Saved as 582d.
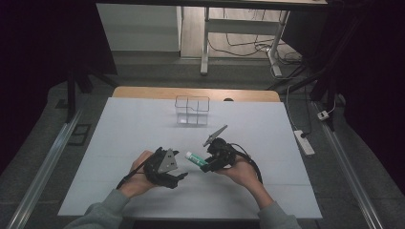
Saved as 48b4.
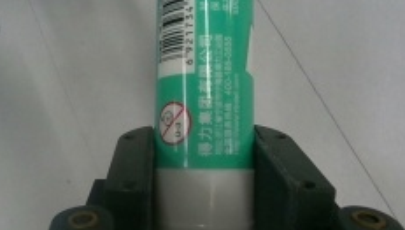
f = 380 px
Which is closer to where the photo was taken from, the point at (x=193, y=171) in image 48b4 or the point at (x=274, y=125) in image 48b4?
The point at (x=193, y=171) in image 48b4 is closer to the camera.

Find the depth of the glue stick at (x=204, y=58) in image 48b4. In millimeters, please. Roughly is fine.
Roughly 75 millimeters.

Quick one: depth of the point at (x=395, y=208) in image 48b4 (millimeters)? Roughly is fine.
Depth: 137 millimeters.

